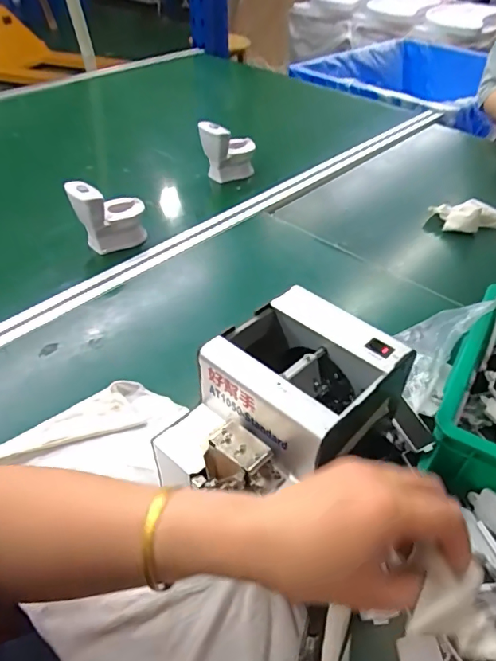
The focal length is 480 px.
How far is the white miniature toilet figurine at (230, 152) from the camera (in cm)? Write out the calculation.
Edges: (220, 125), (220, 184)
Actual size ≈ 10.6 cm
Size in the image = 184 − 125 = 59 px
Depth = focal length × actual size / size in the image = 480 × 10.6 / 59 = 86.2 cm
